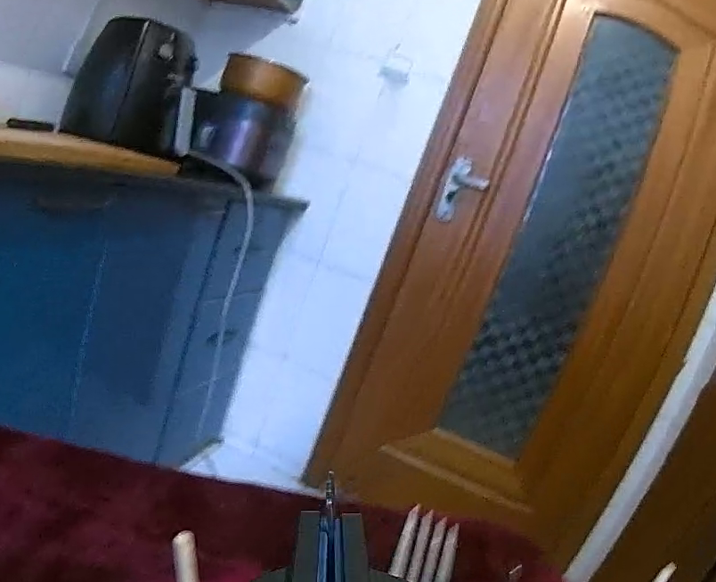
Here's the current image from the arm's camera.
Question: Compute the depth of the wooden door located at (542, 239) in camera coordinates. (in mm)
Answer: It's roughly 1404 mm from the lens.

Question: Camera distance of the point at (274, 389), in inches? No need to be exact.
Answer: Approximately 63 in.

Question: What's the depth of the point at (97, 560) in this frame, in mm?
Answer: Depth: 286 mm.

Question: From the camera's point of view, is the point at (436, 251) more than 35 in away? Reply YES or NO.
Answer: YES

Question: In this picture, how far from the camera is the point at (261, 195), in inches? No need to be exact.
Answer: It's 49 in away.

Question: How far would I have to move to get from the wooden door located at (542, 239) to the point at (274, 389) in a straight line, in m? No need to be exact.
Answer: roughly 0.88 m

